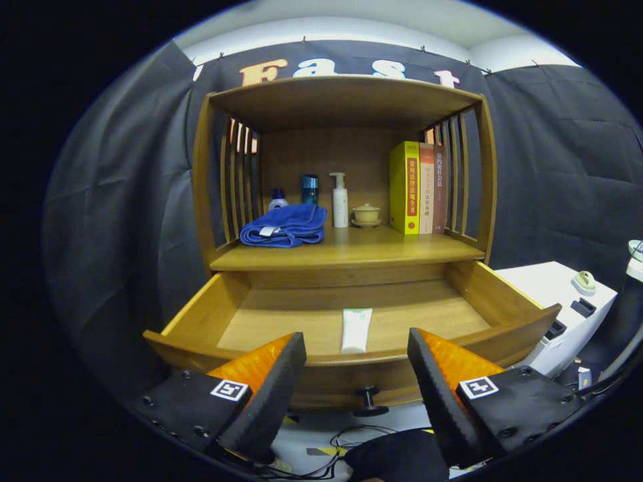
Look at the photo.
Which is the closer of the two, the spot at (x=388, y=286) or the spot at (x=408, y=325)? The spot at (x=408, y=325).
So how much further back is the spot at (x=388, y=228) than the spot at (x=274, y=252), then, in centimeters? 19.8 cm.
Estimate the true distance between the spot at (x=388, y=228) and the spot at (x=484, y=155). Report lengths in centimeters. 37.4 cm.
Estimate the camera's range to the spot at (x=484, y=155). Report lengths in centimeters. 32.4 cm.
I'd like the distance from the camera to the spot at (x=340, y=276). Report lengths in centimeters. 47.5 cm.
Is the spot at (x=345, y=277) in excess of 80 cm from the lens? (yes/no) No.
